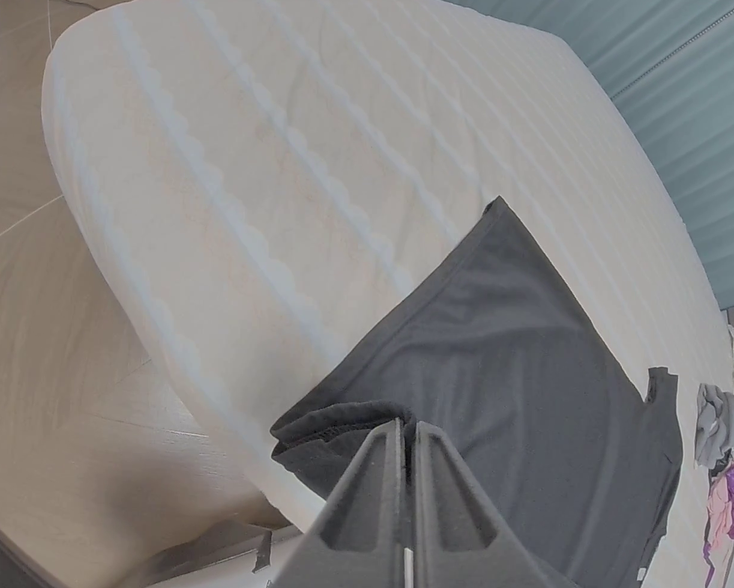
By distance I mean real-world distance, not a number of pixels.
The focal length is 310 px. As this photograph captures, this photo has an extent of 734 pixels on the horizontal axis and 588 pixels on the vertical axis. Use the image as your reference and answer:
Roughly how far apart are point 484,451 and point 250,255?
0.231m

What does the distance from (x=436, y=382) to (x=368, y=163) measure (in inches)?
7.57

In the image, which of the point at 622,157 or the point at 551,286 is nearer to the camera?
the point at 551,286

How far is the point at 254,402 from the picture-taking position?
18.5cm

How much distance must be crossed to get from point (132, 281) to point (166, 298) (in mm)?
29

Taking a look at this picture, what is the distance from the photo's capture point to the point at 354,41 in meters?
0.303

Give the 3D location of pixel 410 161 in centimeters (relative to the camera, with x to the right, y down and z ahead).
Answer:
(4.1, -12.9, 28.3)

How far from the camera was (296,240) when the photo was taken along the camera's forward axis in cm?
21.7

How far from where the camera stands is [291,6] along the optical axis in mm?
276

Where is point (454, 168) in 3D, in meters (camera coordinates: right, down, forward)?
(0.091, -0.134, 0.306)

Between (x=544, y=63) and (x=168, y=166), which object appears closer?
(x=168, y=166)

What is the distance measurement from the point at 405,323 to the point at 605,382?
29.5 centimetres

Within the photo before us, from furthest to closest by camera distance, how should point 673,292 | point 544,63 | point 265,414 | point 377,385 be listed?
point 544,63
point 673,292
point 377,385
point 265,414

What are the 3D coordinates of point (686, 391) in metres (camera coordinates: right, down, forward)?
(0.680, 0.231, 0.448)

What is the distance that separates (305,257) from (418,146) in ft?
0.573

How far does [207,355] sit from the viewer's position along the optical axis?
18.2 cm

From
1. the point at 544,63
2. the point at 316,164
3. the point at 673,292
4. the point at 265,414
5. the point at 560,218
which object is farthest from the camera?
the point at 544,63

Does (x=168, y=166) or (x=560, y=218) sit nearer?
(x=168, y=166)

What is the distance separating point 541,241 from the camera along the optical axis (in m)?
0.336

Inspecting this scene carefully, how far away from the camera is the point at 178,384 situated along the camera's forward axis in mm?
193

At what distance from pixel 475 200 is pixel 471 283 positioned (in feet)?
0.324

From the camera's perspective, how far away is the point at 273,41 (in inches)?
10.01

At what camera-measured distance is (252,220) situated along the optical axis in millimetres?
208
